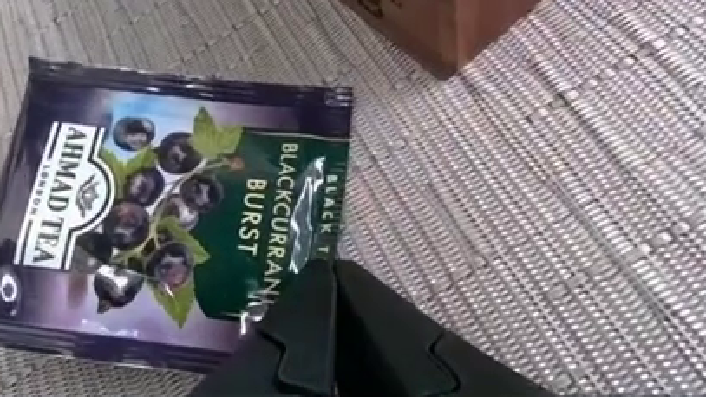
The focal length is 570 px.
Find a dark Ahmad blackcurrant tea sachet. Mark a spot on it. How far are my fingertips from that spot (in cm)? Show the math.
Where the fingertips would meet: at (341, 281), depth ~ 10.9 cm
Dark Ahmad blackcurrant tea sachet: at (165, 208), depth ~ 12.1 cm
Forward = object depth - fingertip depth = 12.1 - 10.9 = 1.2 cm
Right of the fingertips ~ -3.6 cm
Down from the fingertips ~ -1.3 cm
Straight-line distance = sqrt(forward**2 + right**2 + down**2) = sqrt(1.2**2 + (-3.6)**2 + (-1.3)**2) = 4.0 cm
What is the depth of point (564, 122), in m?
0.114
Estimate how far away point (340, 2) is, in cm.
14.4
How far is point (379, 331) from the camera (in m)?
0.075
